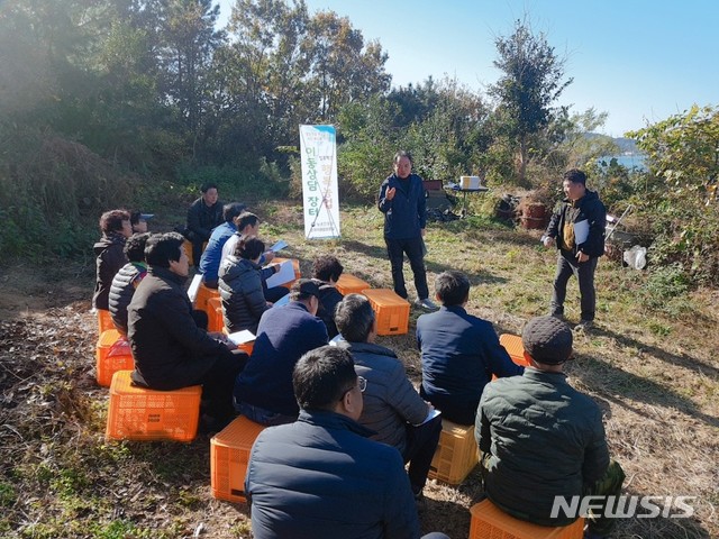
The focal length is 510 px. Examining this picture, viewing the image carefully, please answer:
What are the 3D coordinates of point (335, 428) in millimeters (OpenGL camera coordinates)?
(-81, -536, -1727)

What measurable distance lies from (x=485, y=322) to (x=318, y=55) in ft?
74.1

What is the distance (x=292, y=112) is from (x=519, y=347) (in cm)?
1853

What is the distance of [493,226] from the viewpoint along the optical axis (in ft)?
35.8

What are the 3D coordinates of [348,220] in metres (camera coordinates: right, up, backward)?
(-0.24, 1.11, -11.60)

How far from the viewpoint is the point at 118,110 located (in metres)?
12.1

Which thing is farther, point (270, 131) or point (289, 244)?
point (270, 131)

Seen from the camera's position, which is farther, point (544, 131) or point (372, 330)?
point (544, 131)

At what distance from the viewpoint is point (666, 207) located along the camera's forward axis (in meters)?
7.71

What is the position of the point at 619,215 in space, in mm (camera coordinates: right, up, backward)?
(4643, 973, -9148)

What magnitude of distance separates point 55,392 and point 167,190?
33.4 feet

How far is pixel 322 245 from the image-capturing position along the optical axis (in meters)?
9.33

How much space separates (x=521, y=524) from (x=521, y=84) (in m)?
12.1

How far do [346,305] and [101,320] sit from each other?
2.99m

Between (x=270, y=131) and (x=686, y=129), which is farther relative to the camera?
(x=270, y=131)

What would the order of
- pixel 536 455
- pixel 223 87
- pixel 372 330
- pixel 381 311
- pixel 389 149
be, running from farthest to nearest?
pixel 223 87
pixel 389 149
pixel 381 311
pixel 372 330
pixel 536 455

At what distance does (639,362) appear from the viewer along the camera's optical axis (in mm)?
5039

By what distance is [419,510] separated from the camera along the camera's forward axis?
293 cm

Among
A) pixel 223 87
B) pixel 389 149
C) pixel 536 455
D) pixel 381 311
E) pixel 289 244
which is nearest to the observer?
pixel 536 455

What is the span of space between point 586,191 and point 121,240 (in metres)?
4.66

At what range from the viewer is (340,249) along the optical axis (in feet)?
29.3

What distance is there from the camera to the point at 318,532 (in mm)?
1640

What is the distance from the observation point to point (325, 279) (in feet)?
13.5
